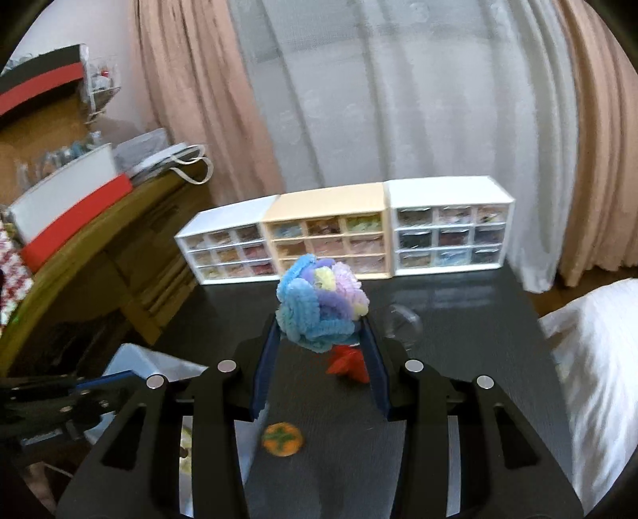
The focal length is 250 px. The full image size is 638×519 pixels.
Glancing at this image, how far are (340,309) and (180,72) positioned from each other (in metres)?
0.852

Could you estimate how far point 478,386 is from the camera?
6.1cm

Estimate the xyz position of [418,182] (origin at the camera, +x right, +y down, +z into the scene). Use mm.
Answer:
(150, -114, 342)

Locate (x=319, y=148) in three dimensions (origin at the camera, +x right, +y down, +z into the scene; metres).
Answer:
(-0.001, -0.367, 0.774)

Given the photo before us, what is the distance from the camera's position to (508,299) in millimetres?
264

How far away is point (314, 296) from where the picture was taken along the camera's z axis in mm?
102

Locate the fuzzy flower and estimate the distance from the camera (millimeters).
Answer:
(321,305), 103 millimeters

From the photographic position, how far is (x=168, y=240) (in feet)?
1.699

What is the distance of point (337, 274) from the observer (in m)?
0.112

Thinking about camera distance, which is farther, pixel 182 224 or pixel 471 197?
pixel 182 224

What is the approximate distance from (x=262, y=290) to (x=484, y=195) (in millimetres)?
375

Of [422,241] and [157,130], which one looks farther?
[157,130]

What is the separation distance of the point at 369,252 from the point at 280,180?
23.84 inches

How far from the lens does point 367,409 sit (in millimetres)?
210

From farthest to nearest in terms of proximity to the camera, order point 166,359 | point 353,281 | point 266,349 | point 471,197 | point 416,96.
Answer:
point 416,96 → point 471,197 → point 166,359 → point 353,281 → point 266,349

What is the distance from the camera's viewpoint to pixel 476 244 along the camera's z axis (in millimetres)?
307

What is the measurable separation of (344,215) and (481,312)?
22.6 centimetres

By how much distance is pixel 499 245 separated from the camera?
29.5cm
